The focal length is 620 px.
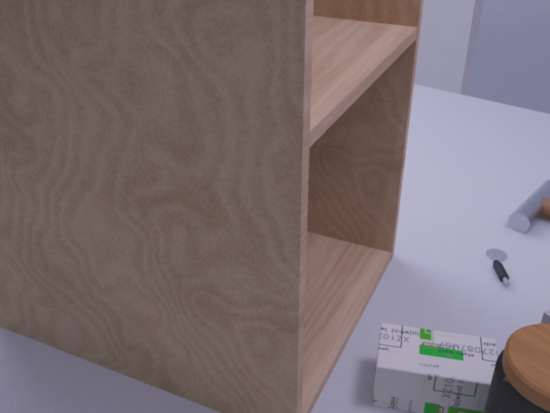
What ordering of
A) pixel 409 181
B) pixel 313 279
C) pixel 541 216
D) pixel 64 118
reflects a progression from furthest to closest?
pixel 409 181 → pixel 541 216 → pixel 313 279 → pixel 64 118

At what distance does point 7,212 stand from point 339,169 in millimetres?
338

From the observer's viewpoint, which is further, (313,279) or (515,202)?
(515,202)

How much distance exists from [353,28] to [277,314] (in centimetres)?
28.0

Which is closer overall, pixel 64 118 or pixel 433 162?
pixel 64 118

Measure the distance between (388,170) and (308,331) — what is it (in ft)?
0.624

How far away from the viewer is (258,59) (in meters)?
0.345

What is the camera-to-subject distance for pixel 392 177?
2.136 feet

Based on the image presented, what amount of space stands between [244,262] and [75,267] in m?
0.168

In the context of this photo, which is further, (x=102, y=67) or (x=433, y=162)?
(x=433, y=162)

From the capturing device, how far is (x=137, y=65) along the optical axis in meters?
0.383

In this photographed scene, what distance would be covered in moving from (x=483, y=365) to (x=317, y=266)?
0.223 metres

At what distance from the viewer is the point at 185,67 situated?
36.8 centimetres

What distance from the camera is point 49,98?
0.430m

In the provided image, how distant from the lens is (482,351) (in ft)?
1.682

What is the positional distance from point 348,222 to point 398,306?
118 mm

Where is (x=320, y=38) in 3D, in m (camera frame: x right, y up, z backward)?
(0.040, 0.146, -0.537)

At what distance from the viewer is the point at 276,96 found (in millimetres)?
351

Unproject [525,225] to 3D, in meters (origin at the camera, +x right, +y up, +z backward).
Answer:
(0.301, -0.023, -0.741)

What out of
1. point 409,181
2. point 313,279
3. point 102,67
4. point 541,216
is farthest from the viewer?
point 409,181

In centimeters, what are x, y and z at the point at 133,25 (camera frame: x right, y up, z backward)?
(-8.5, 10.9, -37.0)

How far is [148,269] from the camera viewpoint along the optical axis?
0.470 meters

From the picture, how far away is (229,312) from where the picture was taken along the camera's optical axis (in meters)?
0.453
